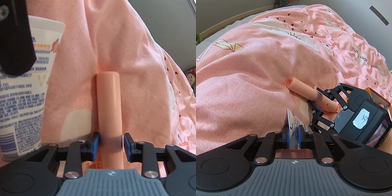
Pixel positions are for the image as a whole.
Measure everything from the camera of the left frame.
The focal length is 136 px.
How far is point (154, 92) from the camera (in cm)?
19.9
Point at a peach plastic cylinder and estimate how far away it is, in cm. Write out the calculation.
Pixel: (109, 109)
Endpoints: (98, 121), (121, 119)
Span in pixels = √((121 − 98)² + (121 − 119)²) = 23 px
Real span ≈ 2.2 cm
Depth = focal length × real span ÷ span in pixels = 136 × 2.2 ÷ 23 = 13.0 cm
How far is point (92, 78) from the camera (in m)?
0.133
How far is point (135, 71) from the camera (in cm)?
17.2
